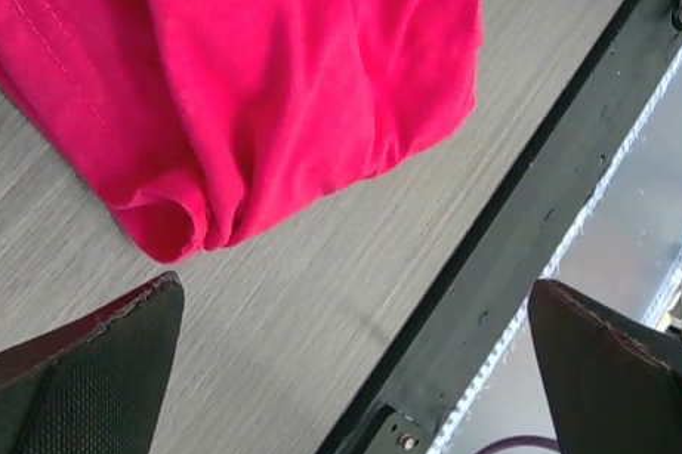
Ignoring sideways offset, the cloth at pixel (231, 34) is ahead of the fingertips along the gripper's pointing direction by 68 millimetres.
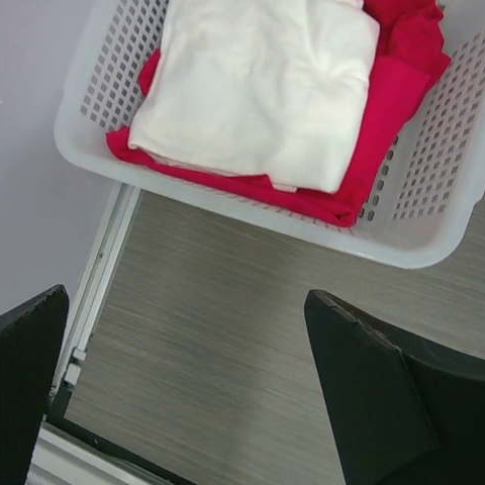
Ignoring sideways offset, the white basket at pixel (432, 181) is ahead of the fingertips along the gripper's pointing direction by 159 millimetres.
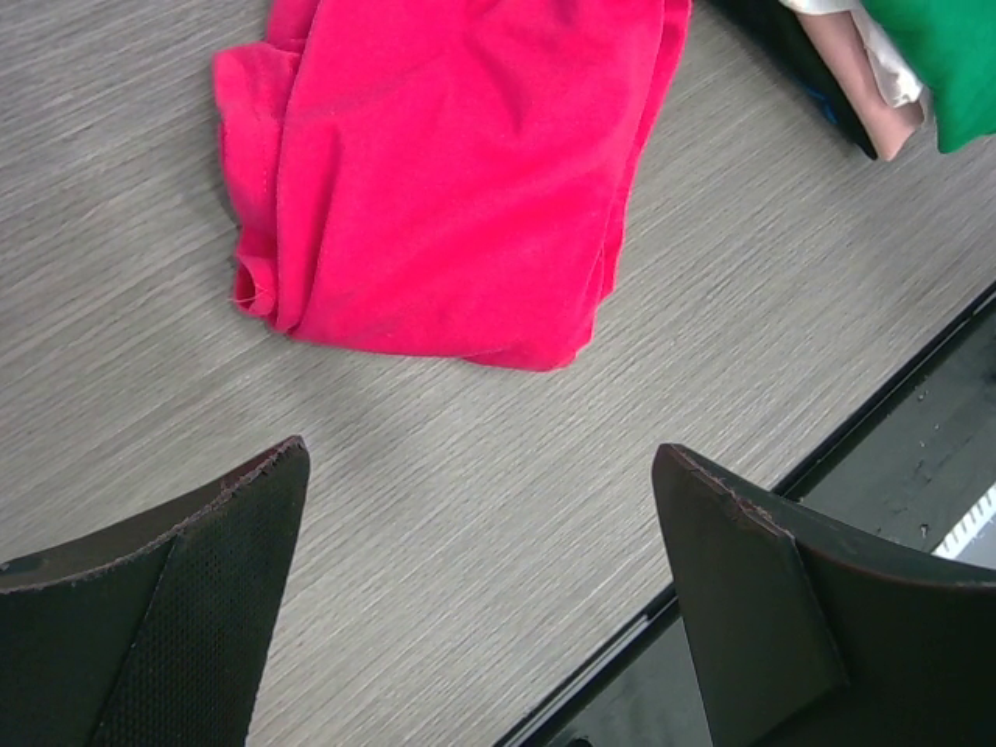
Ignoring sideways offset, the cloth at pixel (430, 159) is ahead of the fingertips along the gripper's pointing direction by 138 millimetres.
